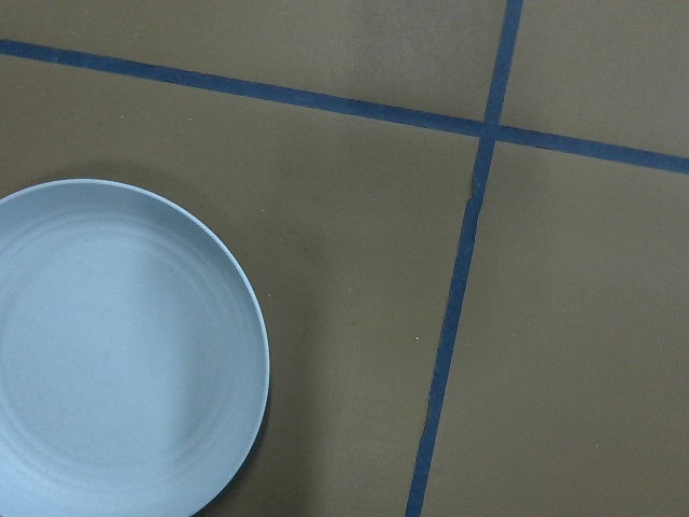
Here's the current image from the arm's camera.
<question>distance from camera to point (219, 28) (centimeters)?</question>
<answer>about 32.6 cm</answer>
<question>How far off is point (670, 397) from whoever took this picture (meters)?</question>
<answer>about 0.327 m</answer>
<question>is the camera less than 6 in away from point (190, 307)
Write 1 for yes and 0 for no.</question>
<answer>0</answer>
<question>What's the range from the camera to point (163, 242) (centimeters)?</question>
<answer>about 32.5 cm</answer>
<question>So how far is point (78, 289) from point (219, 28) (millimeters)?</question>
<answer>about 195 mm</answer>
